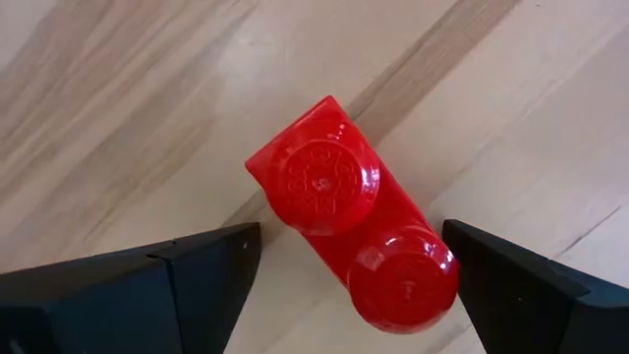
(1) alignment move for the red two-stud block?
Solution: left: 0.2 inches and up: 1.1 inches
